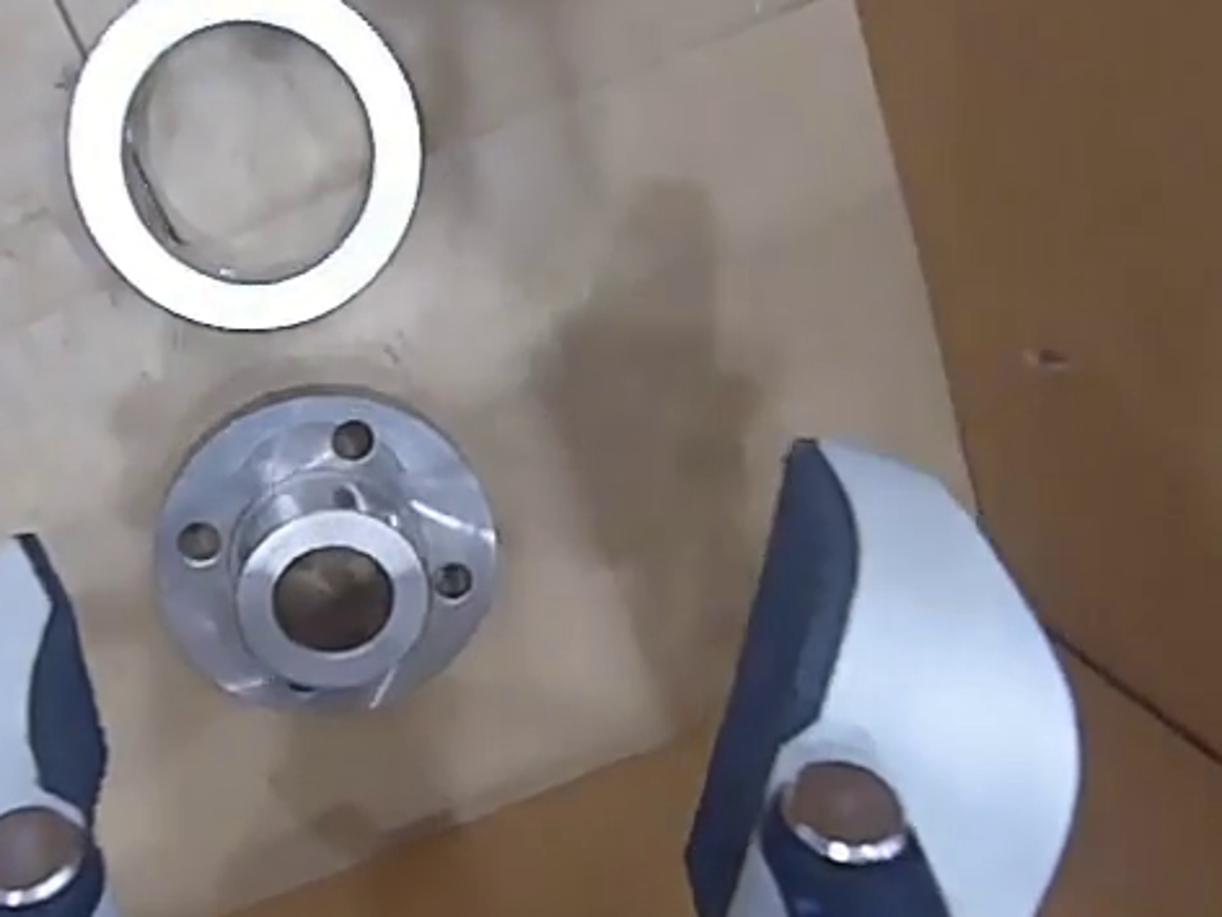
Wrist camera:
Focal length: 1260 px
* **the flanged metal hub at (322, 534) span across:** 5.5 centimetres
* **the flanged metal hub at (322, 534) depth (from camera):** 19.6 centimetres
